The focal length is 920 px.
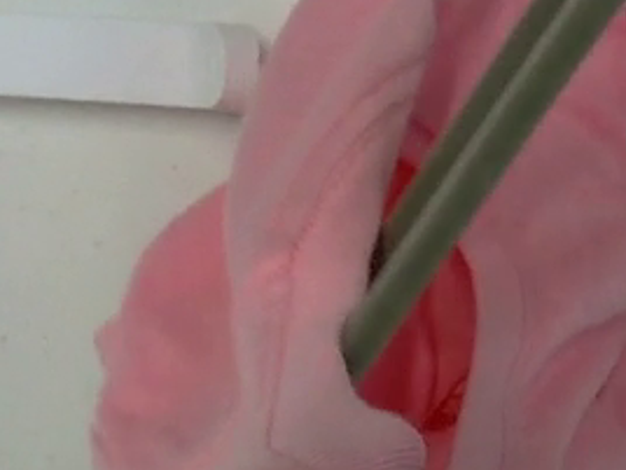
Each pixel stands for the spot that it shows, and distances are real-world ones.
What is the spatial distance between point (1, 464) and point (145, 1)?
7.63 inches

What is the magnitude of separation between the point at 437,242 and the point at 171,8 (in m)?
0.236

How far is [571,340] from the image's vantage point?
0.266 metres

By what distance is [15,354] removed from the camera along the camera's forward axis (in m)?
0.372

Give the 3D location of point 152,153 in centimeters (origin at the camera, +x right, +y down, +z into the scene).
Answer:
(-6.1, -3.0, 35.4)

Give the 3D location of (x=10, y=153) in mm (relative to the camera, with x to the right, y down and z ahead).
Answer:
(-116, -30, 362)

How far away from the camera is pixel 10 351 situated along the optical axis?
1.220 ft

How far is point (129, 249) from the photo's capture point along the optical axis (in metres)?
0.359

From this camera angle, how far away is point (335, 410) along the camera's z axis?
11.2 cm

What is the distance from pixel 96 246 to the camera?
36.1 cm

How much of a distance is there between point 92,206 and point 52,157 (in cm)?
2.3

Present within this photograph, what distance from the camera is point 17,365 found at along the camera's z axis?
0.372 m

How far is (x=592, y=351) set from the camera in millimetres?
276

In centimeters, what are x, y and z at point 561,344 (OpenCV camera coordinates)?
(7.2, 3.2, 26.3)

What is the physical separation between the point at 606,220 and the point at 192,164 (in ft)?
0.506

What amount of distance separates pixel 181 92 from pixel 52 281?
94 mm

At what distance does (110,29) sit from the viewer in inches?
13.20
